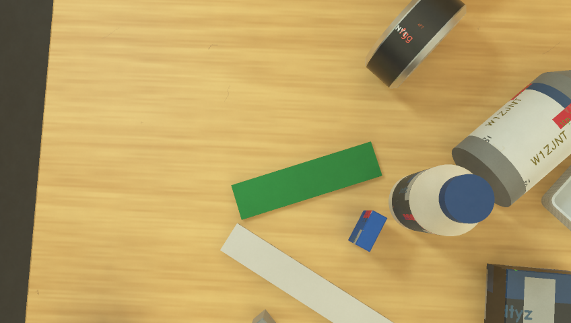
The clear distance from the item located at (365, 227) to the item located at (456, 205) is 13 mm.
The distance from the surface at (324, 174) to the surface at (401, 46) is 126 mm.
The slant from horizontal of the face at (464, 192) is 0°.
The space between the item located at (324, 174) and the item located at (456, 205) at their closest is 13 mm.
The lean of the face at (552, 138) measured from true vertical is 77°.
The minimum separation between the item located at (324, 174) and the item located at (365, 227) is 23 mm.
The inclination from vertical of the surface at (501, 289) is 0°.
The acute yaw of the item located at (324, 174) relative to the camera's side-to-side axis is 17°.
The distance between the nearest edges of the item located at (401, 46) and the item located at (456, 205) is 70 mm.
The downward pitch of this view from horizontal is 84°.
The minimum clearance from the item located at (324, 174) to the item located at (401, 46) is 48 mm.
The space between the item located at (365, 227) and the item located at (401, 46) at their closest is 100 mm.
